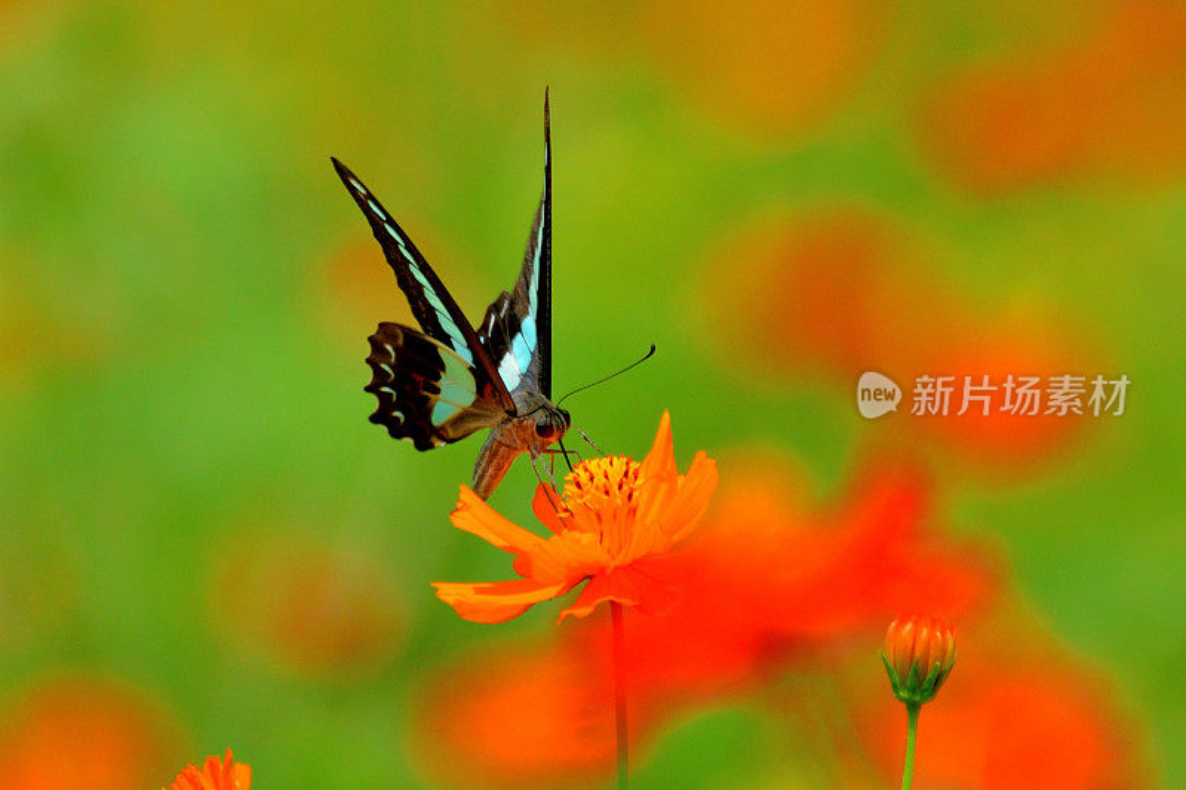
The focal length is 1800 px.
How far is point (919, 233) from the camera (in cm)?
41.3
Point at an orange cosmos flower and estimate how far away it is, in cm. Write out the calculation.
Location: (590, 534)
Opposite edges: (442, 599), (715, 478)
Apparent size = sqrt((715 - 442)**2 + (599 - 478)**2) = 299 px
Actual size ~ 3.9 cm
Distance = focal length * actual size / apparent size = 1800 * 3.9 / 299 = 23.5 cm
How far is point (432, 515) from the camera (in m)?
0.376
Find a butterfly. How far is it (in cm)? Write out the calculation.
Location: (461, 354)
Opposite edges: (491, 491), (544, 94)
Apparent size = sqrt((544 - 491)**2 + (491 - 94)**2) = 401 px
Actual size ~ 6.2 cm
Distance = focal length * actual size / apparent size = 1800 * 6.2 / 401 = 27.8 cm
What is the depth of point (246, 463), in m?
0.401
